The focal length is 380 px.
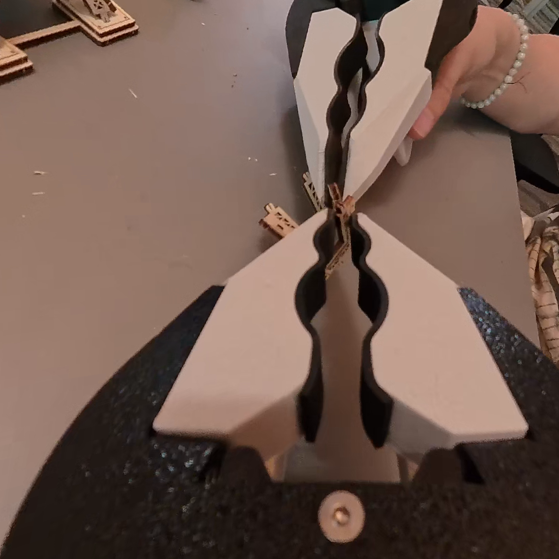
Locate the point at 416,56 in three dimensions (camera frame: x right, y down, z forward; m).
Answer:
(0.057, -0.091, 0.143)

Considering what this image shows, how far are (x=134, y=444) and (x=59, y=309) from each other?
0.08m

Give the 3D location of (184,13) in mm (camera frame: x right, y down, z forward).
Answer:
(-51, -151, 219)

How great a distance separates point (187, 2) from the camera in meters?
0.22

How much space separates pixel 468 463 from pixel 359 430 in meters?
0.11

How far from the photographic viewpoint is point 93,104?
17.3 centimetres

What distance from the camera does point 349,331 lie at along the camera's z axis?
0.18 meters

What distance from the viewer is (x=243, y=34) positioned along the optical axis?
234 mm

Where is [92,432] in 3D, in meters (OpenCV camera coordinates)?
(-0.030, 0.025, 0.072)

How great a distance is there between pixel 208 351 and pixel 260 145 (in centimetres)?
14.7

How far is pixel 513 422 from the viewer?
0.199ft

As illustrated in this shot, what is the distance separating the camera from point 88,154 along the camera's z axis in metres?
0.16

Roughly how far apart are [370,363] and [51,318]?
0.11 meters

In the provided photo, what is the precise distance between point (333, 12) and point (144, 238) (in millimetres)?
136

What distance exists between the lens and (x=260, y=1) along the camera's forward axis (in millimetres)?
257

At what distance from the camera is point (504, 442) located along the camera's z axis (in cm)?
5.9

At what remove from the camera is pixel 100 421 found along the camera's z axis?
73mm

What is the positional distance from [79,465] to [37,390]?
0.07 meters
